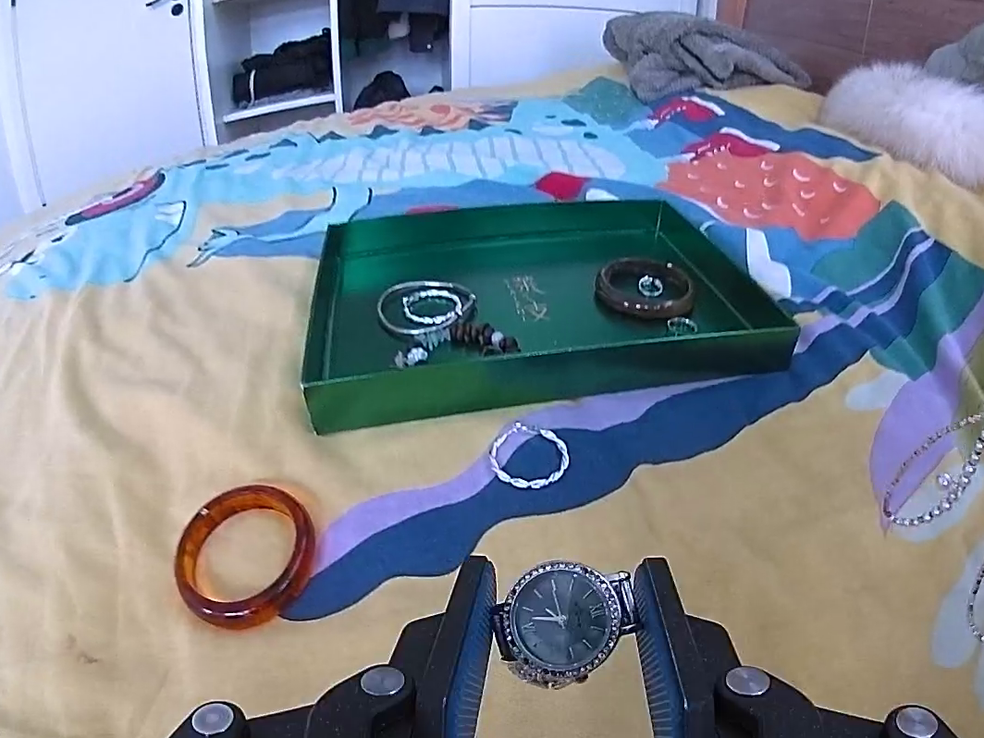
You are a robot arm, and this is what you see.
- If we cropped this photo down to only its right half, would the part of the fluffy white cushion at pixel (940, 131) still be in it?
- yes
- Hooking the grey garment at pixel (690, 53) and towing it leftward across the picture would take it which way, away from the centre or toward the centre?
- toward the centre
